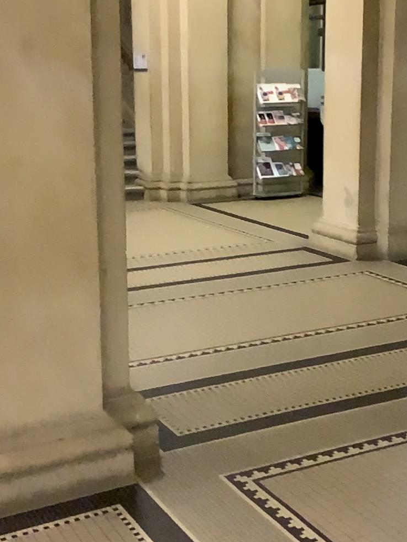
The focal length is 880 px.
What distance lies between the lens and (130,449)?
3.61 metres

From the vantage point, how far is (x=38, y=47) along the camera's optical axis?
316 centimetres

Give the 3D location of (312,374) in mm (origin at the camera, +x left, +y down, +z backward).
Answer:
(-576, 545, -4668)

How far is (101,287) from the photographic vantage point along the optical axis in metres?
3.53

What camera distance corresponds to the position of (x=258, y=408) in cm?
426

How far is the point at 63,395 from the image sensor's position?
138 inches

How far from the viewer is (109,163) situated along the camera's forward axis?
11.4 ft

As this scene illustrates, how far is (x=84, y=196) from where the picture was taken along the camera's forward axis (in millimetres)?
3372

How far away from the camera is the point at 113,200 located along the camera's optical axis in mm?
3534

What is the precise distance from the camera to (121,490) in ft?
11.4
